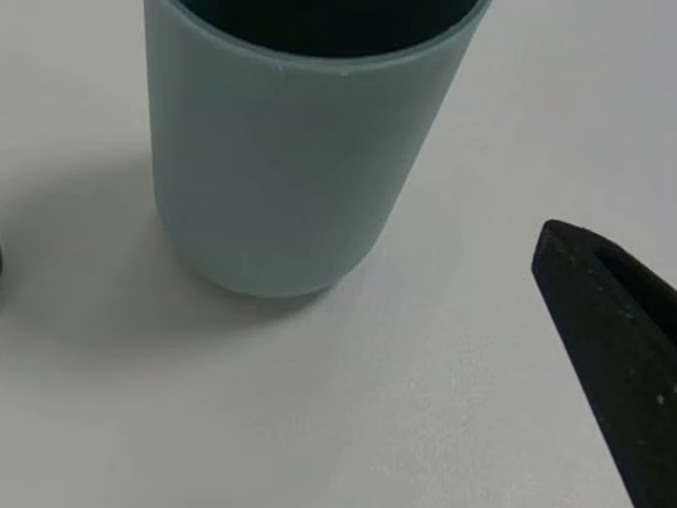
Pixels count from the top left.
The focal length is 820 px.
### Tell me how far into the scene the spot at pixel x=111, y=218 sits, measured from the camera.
24.6 cm

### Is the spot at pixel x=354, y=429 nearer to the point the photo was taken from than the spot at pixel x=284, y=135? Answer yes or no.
no

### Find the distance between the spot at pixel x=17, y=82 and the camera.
26.7 cm

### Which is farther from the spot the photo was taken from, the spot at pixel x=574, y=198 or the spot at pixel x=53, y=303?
the spot at pixel x=574, y=198

